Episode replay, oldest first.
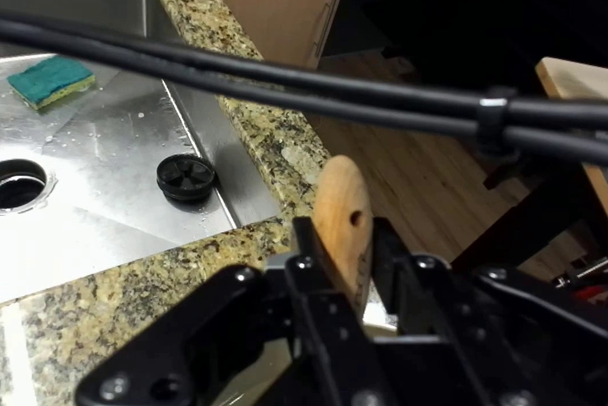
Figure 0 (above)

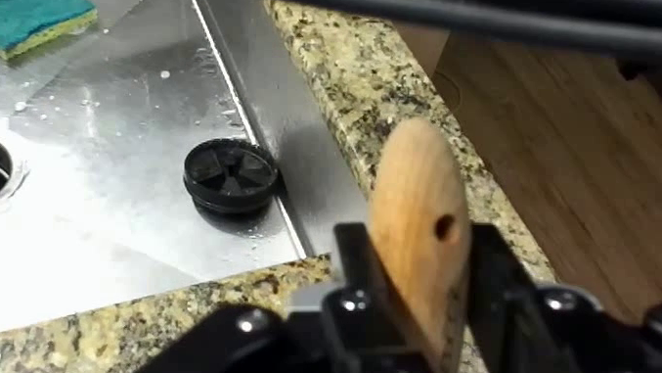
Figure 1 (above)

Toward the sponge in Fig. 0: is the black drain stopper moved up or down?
up

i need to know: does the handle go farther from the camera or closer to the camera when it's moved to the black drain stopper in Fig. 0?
farther

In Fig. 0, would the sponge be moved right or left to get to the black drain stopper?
right

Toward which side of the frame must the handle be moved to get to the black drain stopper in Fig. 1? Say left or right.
left

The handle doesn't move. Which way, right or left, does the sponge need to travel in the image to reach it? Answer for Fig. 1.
right

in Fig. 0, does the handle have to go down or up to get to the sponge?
up

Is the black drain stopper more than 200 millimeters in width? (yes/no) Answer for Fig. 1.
no

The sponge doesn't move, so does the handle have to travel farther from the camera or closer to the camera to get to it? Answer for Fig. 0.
farther

